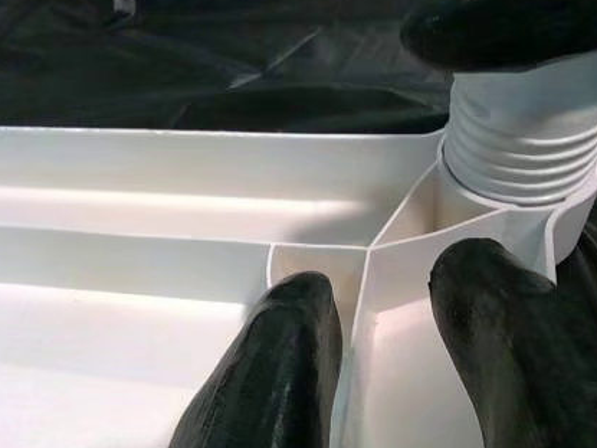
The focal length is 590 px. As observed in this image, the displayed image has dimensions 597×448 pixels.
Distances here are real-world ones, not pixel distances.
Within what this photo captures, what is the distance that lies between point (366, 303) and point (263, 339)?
0.339 feet

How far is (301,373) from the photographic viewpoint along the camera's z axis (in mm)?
71

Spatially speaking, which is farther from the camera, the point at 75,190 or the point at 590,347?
the point at 75,190

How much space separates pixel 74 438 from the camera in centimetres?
17.3

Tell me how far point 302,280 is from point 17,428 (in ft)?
0.420

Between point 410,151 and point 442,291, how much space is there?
11.8 cm

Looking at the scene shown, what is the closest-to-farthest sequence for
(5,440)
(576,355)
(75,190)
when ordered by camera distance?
(576,355), (5,440), (75,190)

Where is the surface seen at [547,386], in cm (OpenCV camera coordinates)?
(2.6, 1.7, 6.1)

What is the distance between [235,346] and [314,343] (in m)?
0.010

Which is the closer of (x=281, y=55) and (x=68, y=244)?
(x=68, y=244)

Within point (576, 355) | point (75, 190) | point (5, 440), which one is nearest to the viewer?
point (576, 355)

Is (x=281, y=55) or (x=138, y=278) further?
(x=281, y=55)

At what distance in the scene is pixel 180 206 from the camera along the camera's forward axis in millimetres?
243

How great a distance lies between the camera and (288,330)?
76 millimetres

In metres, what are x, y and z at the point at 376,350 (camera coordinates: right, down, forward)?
(0.023, 0.037, 0.172)

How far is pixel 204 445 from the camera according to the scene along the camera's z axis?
6.1 centimetres

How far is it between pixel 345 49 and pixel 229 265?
0.150 meters

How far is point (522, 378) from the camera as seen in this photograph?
64mm

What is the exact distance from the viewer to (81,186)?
0.255 m

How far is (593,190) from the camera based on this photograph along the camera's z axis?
16.8 centimetres

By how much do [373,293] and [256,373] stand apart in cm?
11.1

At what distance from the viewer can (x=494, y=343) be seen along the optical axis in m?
0.074

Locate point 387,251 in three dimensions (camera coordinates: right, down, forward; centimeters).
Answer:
(2.5, 0.8, 16.5)
